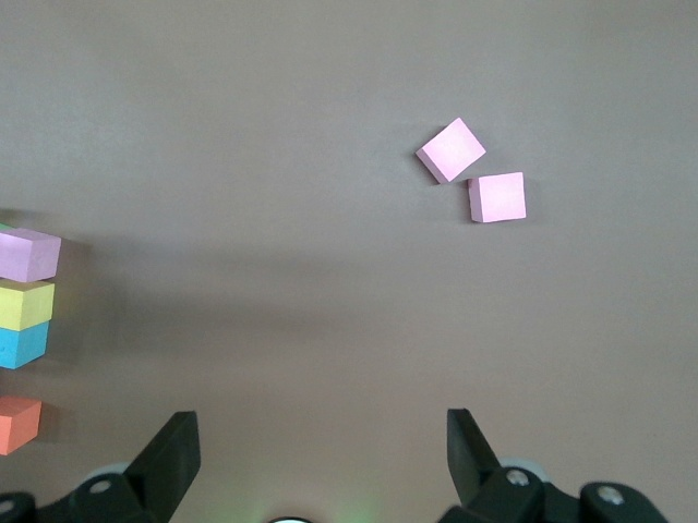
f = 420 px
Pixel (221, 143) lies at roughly 0.618 meters from the camera.
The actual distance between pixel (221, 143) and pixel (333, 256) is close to 0.234 meters.
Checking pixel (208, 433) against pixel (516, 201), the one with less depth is pixel (516, 201).
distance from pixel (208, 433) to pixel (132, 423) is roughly 0.126 meters
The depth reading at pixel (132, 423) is 0.683 meters.
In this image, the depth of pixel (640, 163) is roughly 0.610 meters.
